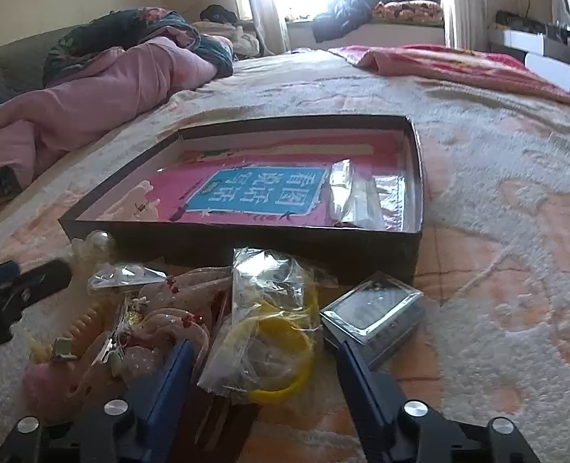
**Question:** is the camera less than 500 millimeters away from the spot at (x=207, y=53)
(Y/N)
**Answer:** N

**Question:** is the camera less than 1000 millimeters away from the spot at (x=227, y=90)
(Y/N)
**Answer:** Y

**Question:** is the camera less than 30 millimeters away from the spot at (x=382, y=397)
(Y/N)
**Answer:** N

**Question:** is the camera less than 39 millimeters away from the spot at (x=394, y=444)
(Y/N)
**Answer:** N

